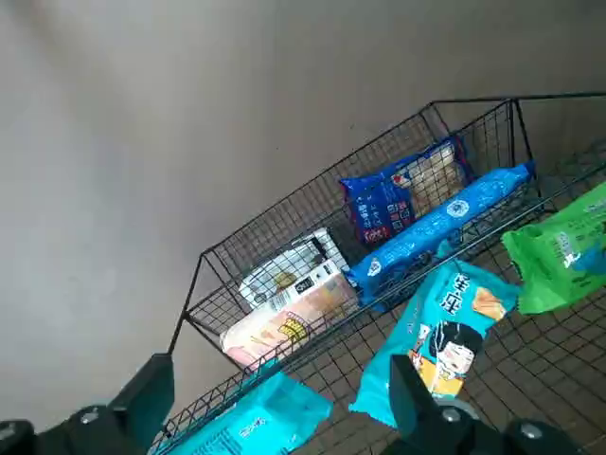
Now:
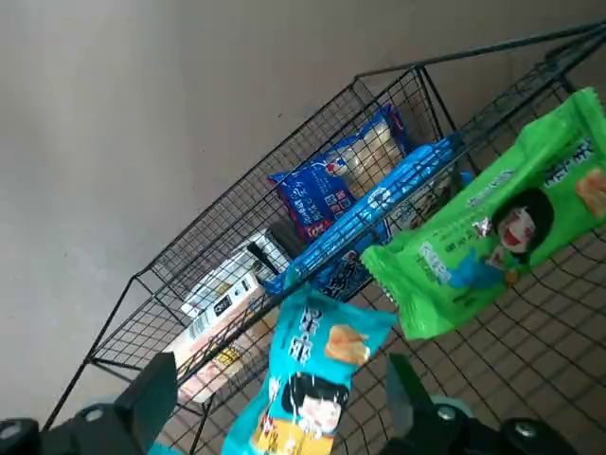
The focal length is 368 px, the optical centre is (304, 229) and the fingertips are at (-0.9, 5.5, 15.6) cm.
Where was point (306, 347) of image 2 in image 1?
[457, 301]
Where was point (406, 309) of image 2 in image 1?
[527, 286]
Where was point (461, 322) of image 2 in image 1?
[574, 300]
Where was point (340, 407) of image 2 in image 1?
[473, 354]
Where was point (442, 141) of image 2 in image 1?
[518, 167]
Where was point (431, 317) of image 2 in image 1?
[545, 295]
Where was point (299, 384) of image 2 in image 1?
[445, 331]
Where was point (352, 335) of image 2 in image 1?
[493, 296]
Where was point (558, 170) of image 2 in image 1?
out of view
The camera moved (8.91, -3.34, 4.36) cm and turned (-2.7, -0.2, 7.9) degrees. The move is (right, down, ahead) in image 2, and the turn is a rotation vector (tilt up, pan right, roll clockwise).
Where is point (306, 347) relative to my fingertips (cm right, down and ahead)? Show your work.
Match in image 1: (457, 301)
Lens distortion: small
Without the rotation = (457, 301) rotated by (2.7, 0.2, -7.9) degrees = (465, 262)
Shift in x = 465 − 306 = 159 px
Pixels from centre = 465 − 304 = 161 px
Depth = (focal length × move right − pixels from centre × move ahead) / shift = (368 × 8.91 − 161 × 4.36) / 159 = (3278.88 − 701.96) / 159 = 2576.92 / 159 = 16.2 cm
Right of the camera = (x − centre x) × depth / focal length = (306 − 304) × 16.2 / 368 = 0.1 cm
Down from the camera = (y − centre y) × depth / focal length = (347 − 229) × 16.2 / 368 = 5.2 cm
From the fingertips = (right, down, depth) − fingertips = (0.1, 5.2, 16.2) − (-0.9, 5.5, 15.6) = (1.0, -0.3, 0.6) cm
Between the fingers? maybe
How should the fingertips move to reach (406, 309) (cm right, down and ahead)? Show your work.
Match in image 1: (527, 286)
Lens distortion: small
Without the rotation = (527, 286) rotated by (2.7, 0.2, -7.9) degrees = (532, 237)
Shift in x = 532 − 406 = 126 px
Pixels from centre = 532 − 304 = 228 px
Depth = (focal length × move right − pixels from centre × move ahead) / shift = (368 × 8.91 − 228 × 4.36) / 126 = (3278.88 − 994.08) / 126 = 2284.8 / 126 = 18.1 cm
Right of the camera = (x − centre x) × depth / focal length = (406 − 304) × 18.1 / 368 = 5.0 cm
Down from the camera = (y − centre y) × depth / focal length = (309 − 229) × 18.1 / 368 = 3.9 cm
From the fingertips = (right, down, depth) − fingertips = (5.0, 3.9, 18.1) − (-0.9, 5.5, 15.6) = (5.9, -1.6, 2.5) cm
Between the fingers? no
